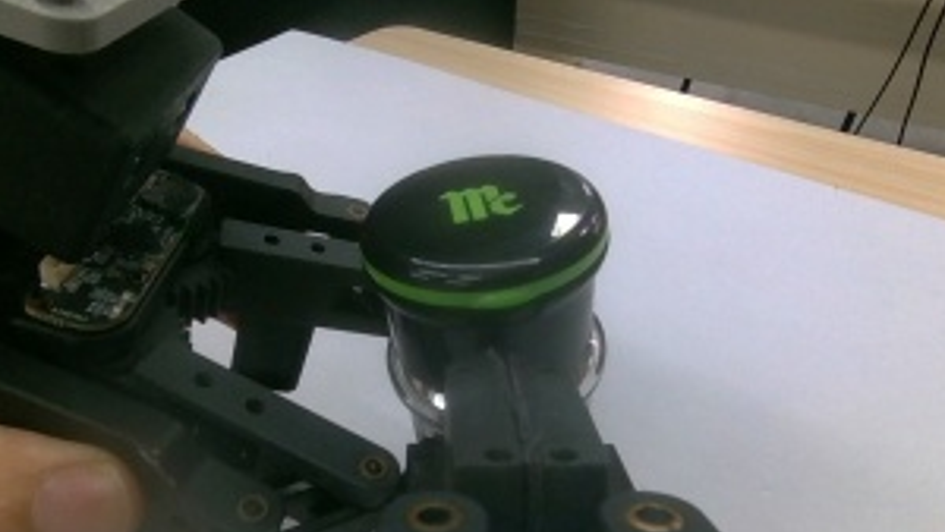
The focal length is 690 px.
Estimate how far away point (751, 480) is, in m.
0.197
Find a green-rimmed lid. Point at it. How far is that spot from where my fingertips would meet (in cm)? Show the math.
Where the fingertips would meet: at (493, 404), depth ~ 11.2 cm
Green-rimmed lid: at (483, 231), depth ~ 10.9 cm
Forward = object depth - fingertip depth = 10.9 - 11.2 = -0.3 cm
Right of the fingertips ~ -0.2 cm
Down from the fingertips ~ -2.8 cm
Distance = sqrt(forward**2 + right**2 + down**2) = sqrt((-0.3)**2 + (-0.2)**2 + (-2.8)**2) = 2.8 cm
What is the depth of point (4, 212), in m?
0.085
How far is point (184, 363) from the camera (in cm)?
10.1
